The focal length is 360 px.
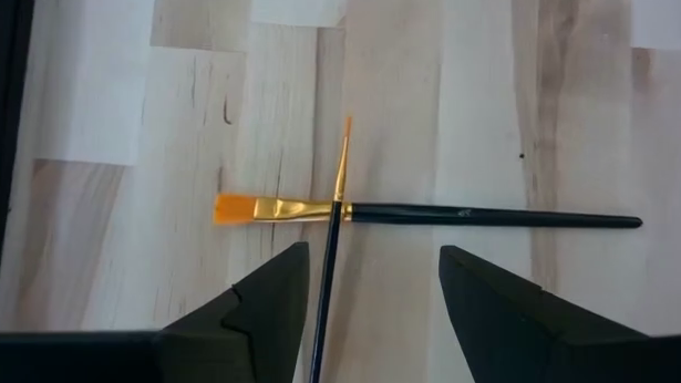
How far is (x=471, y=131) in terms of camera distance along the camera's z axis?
0.520 ft

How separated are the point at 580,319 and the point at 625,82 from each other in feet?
0.49

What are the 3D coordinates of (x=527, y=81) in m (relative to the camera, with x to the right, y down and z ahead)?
(0.084, -0.050, 0.161)

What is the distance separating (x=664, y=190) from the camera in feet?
0.52

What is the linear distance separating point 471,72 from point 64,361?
0.17 metres

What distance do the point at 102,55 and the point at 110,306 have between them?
10.9cm

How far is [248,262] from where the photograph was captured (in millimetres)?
153

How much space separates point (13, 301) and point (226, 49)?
0.460ft

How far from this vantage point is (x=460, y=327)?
0.09 meters

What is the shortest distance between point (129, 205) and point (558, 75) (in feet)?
0.65

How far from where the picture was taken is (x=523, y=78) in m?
0.16

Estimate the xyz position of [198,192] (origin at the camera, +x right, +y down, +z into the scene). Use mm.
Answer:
(-61, 0, 155)

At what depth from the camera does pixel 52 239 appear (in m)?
0.15

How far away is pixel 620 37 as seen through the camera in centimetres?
16.3

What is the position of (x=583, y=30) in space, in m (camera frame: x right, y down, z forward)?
(0.111, -0.074, 0.163)

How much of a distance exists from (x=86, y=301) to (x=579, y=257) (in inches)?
8.39

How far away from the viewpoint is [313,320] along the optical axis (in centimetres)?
15.2

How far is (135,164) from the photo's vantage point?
0.15 m
